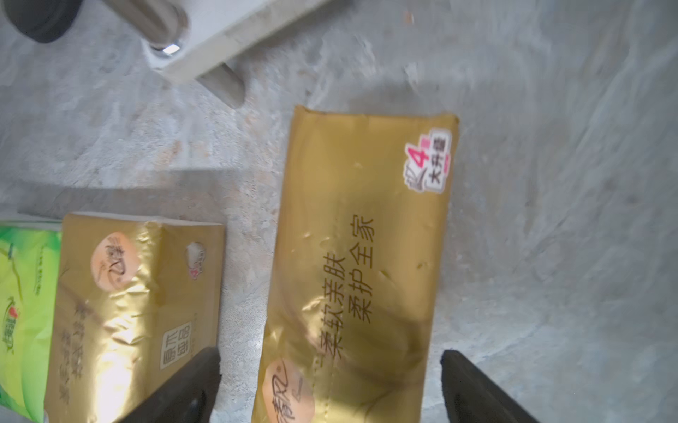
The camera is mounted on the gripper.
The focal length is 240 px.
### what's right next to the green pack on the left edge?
a gold pack

### Does the camera see point column 322, row 53 at a greater distance than the separate gold box near column 359, row 238?
yes

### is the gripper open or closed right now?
it's open, with its two dark fingertips apart.

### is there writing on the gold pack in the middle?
yes, it has dark chinese characters printed on it.

